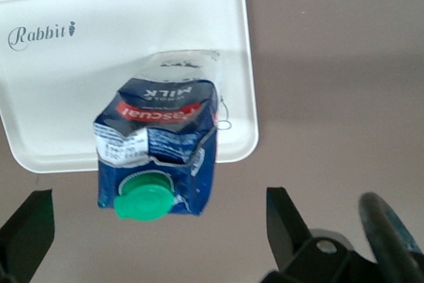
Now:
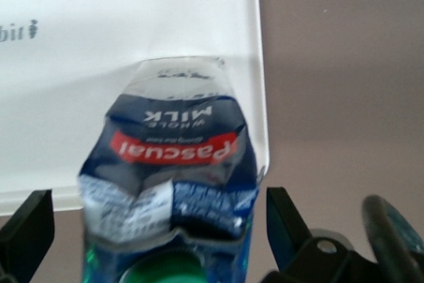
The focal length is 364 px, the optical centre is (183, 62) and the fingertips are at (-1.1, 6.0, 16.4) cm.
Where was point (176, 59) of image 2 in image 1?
[181, 52]
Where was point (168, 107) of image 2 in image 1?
[163, 87]
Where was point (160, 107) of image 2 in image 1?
[157, 87]
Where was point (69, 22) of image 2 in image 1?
[99, 23]
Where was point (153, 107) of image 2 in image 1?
[152, 87]
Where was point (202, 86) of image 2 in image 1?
[190, 73]
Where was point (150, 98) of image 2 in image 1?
[151, 81]
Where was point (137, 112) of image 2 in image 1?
[140, 90]
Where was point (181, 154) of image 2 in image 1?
[162, 116]
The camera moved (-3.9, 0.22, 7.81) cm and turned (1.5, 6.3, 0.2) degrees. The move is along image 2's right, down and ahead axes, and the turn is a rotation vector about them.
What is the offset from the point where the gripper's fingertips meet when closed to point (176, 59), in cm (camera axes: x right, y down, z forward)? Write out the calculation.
Same point in image 1: (181, 52)
Lens distortion: small
Corrected for the turn = (181, 52) rotated by (-1.5, -6.3, -0.2) degrees = (141, 62)
Parallax in x = 141 - 176 = -35 px
Pixels from centre = 141 - 183 = -42 px
Depth = (focal length * move right - pixels from centre * move ahead) / parallax = (364 * (-3.9) - (-42) * 7.81) / (-35) = (-1419.6 - (-328.02)) / (-35) = -1091.58 / (-35) = 31.2 cm
Right of the camera = (x - centre x) * depth / focal length = (176 - 183) * 31.2 / 364 = -0.6 cm
Down from the camera = (y - centre y) * depth / focal length = (59 - 62) * 31.2 / 364 = -0.3 cm
Offset = (right, down, depth) - fingertips = (-0.6, -0.3, 31.2) - (-1.1, 6.0, 16.4) = (0.5, -6.3, 14.8) cm
Between the fingers? no
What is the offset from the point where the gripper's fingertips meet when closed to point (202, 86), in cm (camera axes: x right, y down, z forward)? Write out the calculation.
Same point in image 1: (190, 73)
Lens distortion: small
Corrected for the turn = (190, 73) rotated by (-1.5, -6.3, -0.2) degrees = (150, 83)
Parallax in x = 150 - 202 = -52 px
Pixels from centre = 150 - 183 = -33 px
Depth = (focal length * move right - pixels from centre * move ahead) / parallax = (364 * (-3.9) - (-33) * 7.81) / (-52) = (-1419.6 - (-257.73)) / (-52) = -1161.87 / (-52) = 22.3 cm
Right of the camera = (x - centre x) * depth / focal length = (202 - 183) * 22.3 / 364 = 1.2 cm
Down from the camera = (y - centre y) * depth / focal length = (86 - 62) * 22.3 / 364 = 1.5 cm
Offset = (right, down, depth) - fingertips = (1.2, 1.5, 22.3) - (-1.1, 6.0, 16.4) = (2.3, -4.5, 5.9) cm
Between the fingers? no
